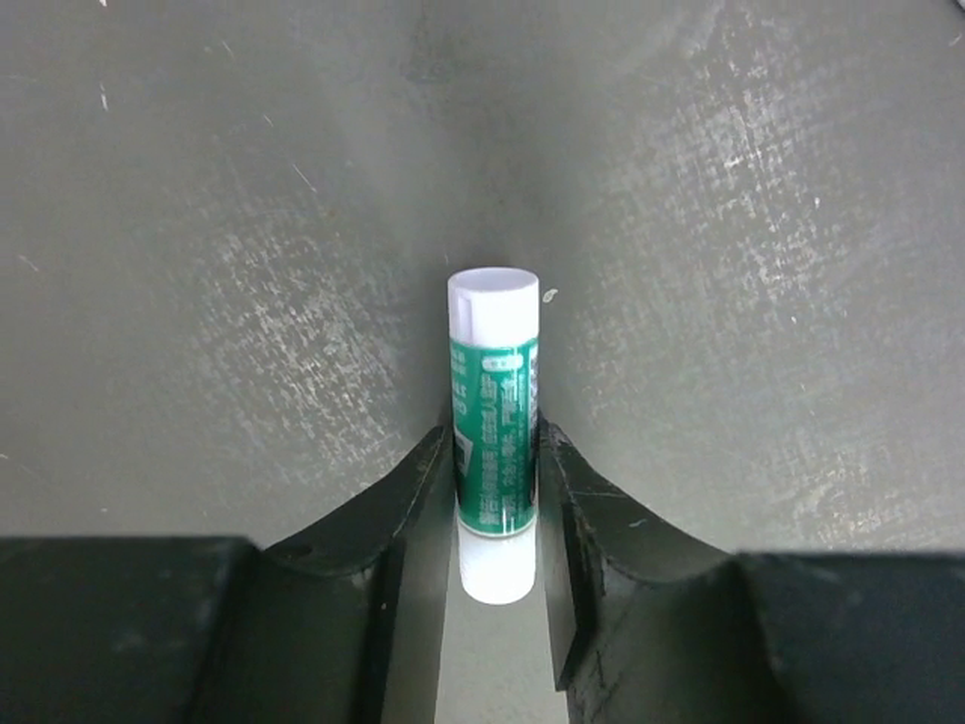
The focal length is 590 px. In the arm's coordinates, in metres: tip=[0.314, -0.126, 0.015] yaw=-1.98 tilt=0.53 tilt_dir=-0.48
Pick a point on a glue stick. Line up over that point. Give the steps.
Glue stick: pixel (493, 302)
Where the gripper would land: (493, 438)
Gap right in the image ≈ 0.000 m
Gap up in the image ≈ 0.040 m
Image right, in the arm's axes = (cos(yaw), sin(yaw)) = (cos(-1.98), sin(-1.98)) = (-0.398, -0.917)
Image up, in the arm's axes = (-sin(yaw), cos(yaw)) = (0.917, -0.398)
Move = gap right × image right + gap up × image up = 0.000 × (-0.398, -0.917) + 0.040 × (0.917, -0.398) = (0.037, -0.016) m
Goal = tip + move = (0.314, -0.126) + (0.037, -0.016) = (0.351, -0.142) m
Distance to move = √(0.037² + (-0.016)²) = 0.040 m
Lined up already (within 0.02 m)? 0.040 ≥ 0.02, so no
